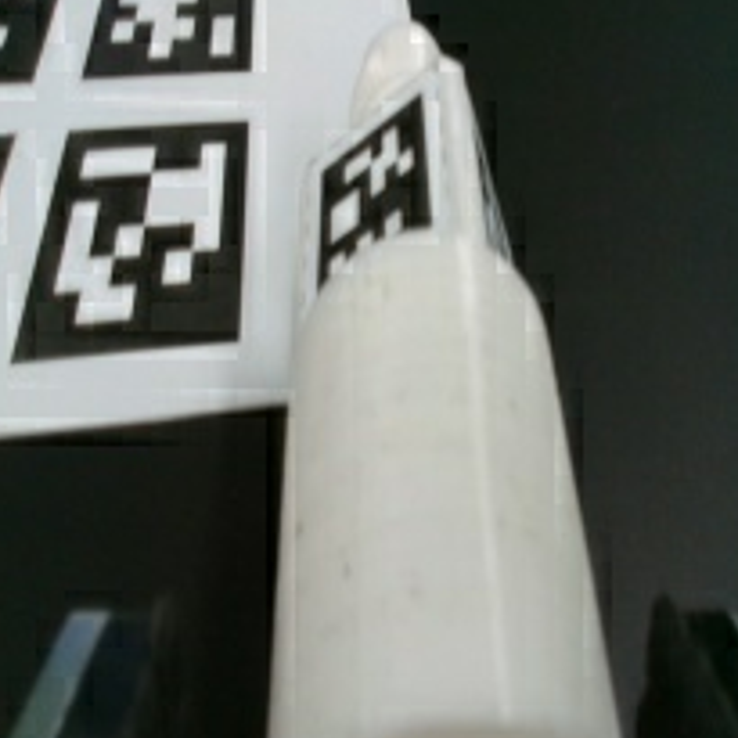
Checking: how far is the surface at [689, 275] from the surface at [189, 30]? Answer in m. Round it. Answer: 0.14 metres
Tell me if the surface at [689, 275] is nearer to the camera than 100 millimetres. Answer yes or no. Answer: No
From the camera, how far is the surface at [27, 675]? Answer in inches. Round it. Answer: 4 inches
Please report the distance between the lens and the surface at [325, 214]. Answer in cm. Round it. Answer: 9 centimetres
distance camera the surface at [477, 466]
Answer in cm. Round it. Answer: 6 centimetres
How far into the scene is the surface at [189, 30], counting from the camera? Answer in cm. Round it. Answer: 17 centimetres
